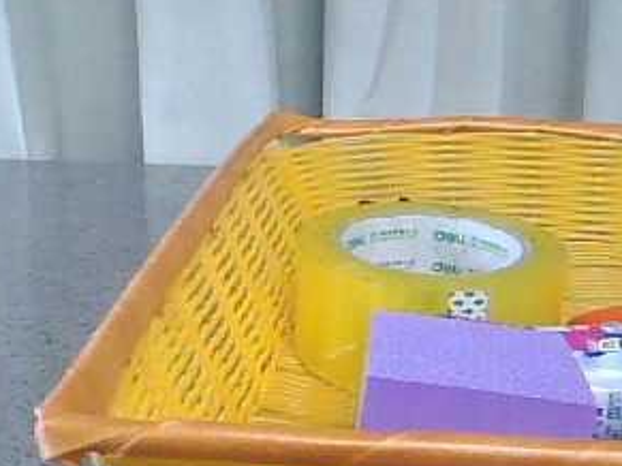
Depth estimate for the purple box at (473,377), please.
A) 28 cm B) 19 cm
A
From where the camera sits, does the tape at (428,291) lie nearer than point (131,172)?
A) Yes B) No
A
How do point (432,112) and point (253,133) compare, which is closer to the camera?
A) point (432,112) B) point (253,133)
B
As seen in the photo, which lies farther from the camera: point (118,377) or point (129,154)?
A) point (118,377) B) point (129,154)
B
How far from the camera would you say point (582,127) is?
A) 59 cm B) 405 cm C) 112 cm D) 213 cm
A
